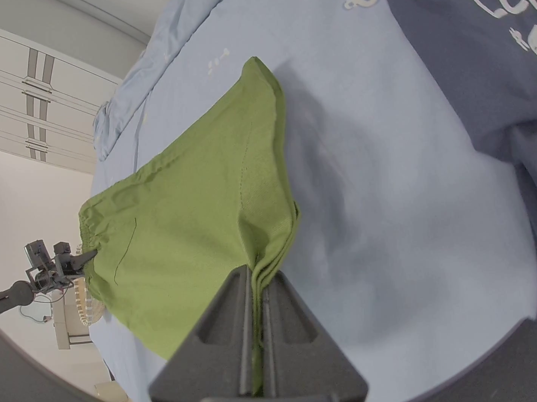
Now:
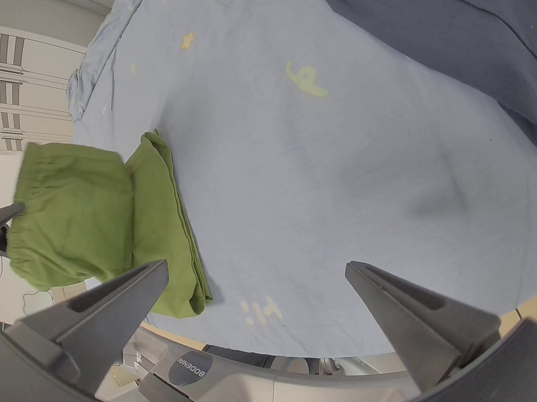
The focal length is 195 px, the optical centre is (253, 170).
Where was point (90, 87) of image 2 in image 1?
[115, 135]
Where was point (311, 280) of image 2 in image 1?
out of view
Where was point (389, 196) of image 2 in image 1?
out of view
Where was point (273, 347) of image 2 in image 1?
out of view
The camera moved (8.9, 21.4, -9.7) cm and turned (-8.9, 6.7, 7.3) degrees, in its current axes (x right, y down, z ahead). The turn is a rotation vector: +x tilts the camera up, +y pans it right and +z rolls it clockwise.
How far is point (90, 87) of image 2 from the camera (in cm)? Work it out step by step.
In image 1: (115, 135)
Lens distortion: too large to triangulate
Depth by eye ≈ 68.4 cm
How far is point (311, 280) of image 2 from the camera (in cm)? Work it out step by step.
In image 1: out of view, so can't triangulate
Depth by eye ≈ 15.2 cm
